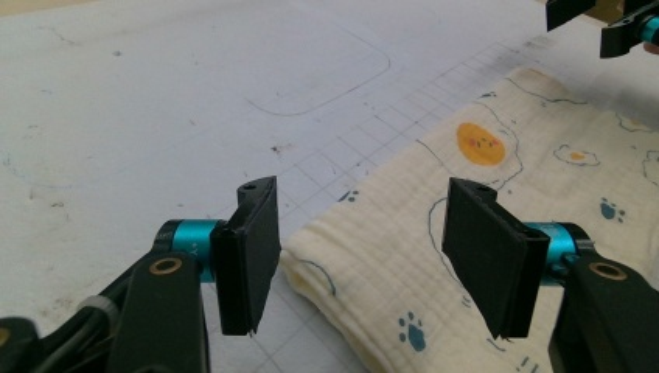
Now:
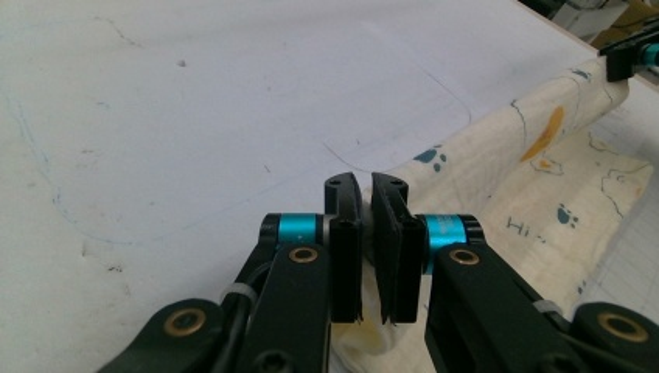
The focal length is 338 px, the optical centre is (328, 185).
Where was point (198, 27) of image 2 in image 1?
[132, 23]
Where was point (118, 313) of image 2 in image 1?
[60, 233]
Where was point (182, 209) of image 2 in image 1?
[116, 158]
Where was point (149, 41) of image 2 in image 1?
[87, 39]
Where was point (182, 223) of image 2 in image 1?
[115, 168]
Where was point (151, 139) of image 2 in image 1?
[89, 112]
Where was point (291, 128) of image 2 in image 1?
[215, 90]
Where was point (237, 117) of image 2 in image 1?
[166, 88]
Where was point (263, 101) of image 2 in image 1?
[190, 73]
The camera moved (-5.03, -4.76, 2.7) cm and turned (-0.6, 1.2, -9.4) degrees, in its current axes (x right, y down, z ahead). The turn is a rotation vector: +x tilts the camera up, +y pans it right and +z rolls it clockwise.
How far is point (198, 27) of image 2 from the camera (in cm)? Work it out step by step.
Match in image 1: (132, 23)
Lens distortion: small
Corrected for the turn = (132, 23) rotated by (0.6, -1.2, 9.4) degrees = (151, -14)
Parallax in x = 151 - 198 = -47 px
Pixels from centre = 151 - 328 = -177 px
Depth = (focal length * move right - pixels from centre * move ahead) / parallax = (338 * (-5.03) - (-177) * 2.7) / (-47) = (-1700.14 - (-477.9)) / (-47) = -1222.24 / (-47) = 26.0 cm
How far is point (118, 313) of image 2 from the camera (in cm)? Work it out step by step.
Match in image 1: (60, 233)
Lens distortion: small
Corrected for the turn = (60, 233) rotated by (0.6, -1.2, 9.4) degrees = (44, 185)
Parallax in y = 185 - 313 = -128 px
Pixels from centre = 185 - 185 = 0 px
Depth = (focal length * move down - pixels from centre * move ahead) / parallax = (338 * (-4.76) - 0 * 2.7) / (-128) = (-1608.88 - 0) / (-128) = -1608.88 / (-128) = 12.6 cm
